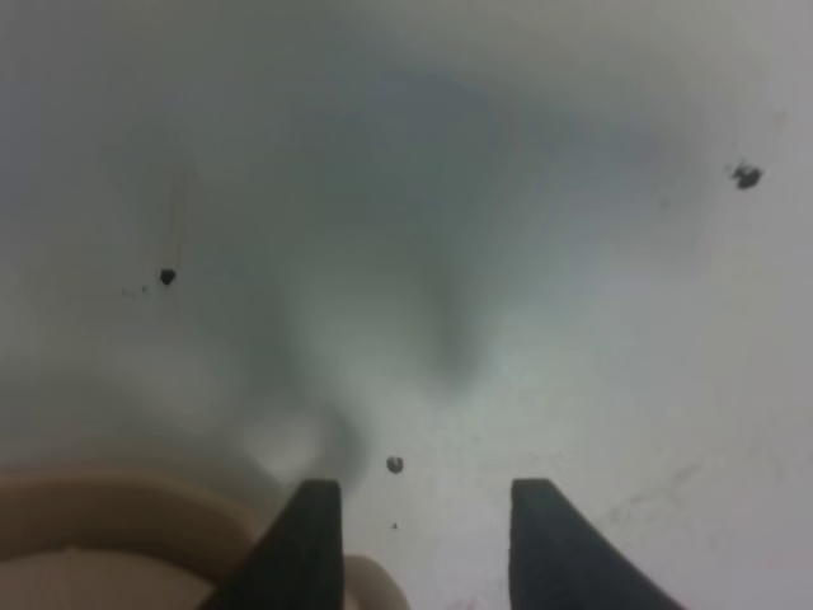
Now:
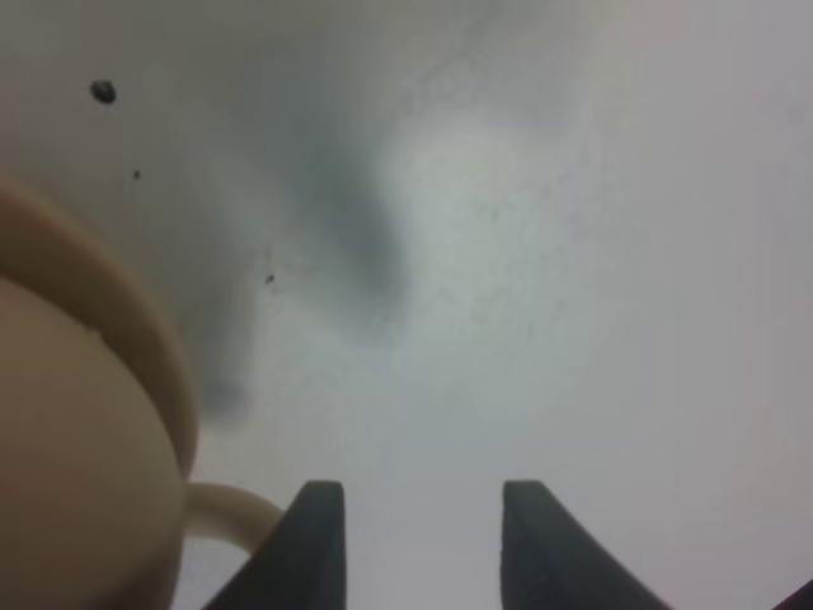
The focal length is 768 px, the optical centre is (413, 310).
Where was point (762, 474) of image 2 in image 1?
out of view
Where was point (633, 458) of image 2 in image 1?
out of view
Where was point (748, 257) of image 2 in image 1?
out of view
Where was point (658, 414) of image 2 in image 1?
out of view
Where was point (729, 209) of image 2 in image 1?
out of view
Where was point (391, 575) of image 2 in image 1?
out of view
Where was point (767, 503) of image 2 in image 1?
out of view
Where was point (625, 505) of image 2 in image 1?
out of view
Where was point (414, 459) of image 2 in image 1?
out of view
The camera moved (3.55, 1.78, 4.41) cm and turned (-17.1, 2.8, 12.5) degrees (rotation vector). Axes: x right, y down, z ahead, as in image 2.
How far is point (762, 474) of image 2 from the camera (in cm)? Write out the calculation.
In image 1: out of view, so can't triangulate
Estimated depth ≈ 22.1 cm
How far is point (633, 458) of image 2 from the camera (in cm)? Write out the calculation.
In image 1: out of view, so can't triangulate
Estimated depth ≈ 20.6 cm
